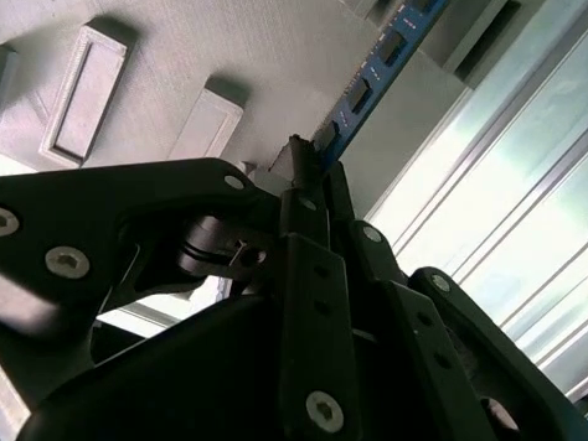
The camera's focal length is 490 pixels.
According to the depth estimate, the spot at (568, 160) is 219 mm from the camera.
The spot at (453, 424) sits 74 mm from the camera.
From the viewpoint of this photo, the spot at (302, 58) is 186 mm away.
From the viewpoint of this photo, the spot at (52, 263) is 72 mm away.
